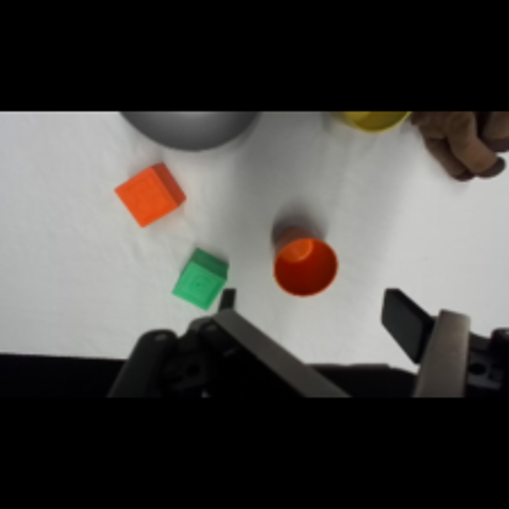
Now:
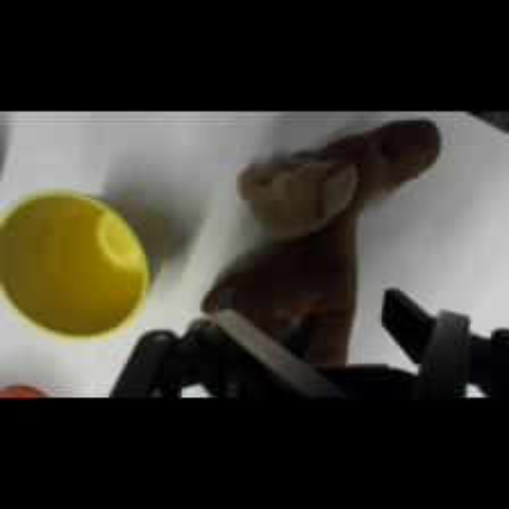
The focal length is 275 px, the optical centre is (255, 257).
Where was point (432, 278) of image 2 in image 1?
out of view
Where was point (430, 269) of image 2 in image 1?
out of view
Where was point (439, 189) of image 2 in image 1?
out of view
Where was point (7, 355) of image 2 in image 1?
[282, 207]
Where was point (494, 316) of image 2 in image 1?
out of view
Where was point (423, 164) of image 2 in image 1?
out of view
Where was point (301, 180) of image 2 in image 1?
out of view
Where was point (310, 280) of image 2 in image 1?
out of view
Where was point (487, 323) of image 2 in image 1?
out of view
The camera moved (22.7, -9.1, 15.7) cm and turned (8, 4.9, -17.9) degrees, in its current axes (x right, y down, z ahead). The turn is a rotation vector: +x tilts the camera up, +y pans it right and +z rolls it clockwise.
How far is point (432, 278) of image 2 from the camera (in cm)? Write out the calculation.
Match in image 1: out of view, so can't triangulate
Depth by eye ≈ 22.1 cm
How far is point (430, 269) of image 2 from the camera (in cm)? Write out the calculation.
Match in image 1: out of view, so can't triangulate
Depth by eye ≈ 21.9 cm
